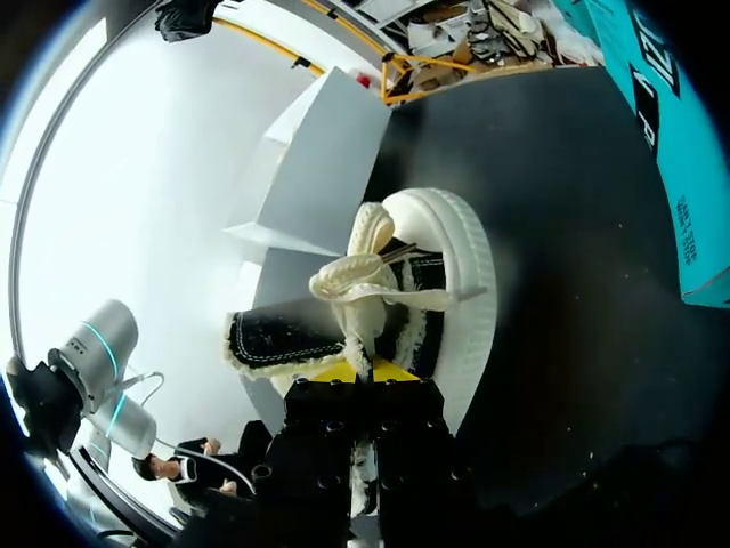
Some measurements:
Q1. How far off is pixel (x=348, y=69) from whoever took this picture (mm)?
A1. 1504 millimeters

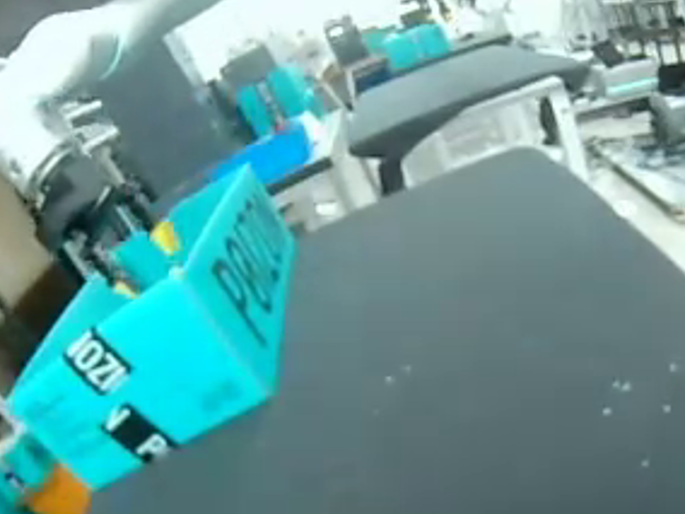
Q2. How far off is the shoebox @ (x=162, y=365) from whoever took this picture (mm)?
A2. 461 millimeters

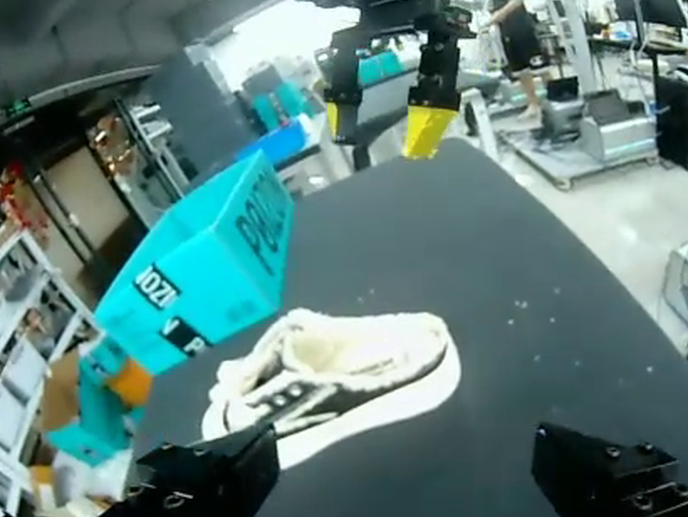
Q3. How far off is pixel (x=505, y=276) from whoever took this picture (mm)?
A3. 349 millimeters

